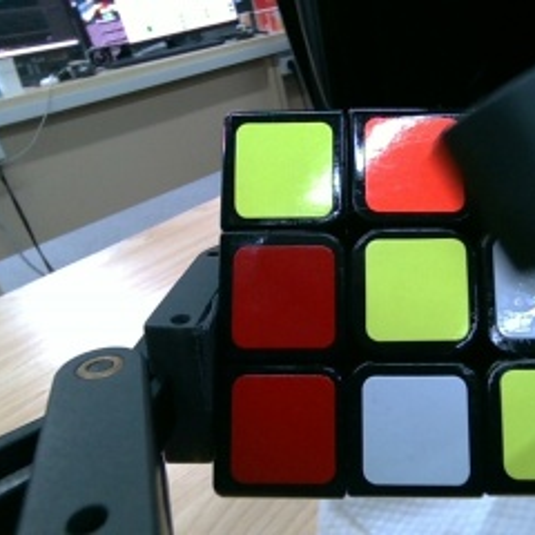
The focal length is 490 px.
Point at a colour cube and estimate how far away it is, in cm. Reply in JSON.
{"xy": [413, 362], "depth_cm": 7.5}
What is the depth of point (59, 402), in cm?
6.3
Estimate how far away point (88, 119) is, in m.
1.439
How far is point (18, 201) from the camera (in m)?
1.361
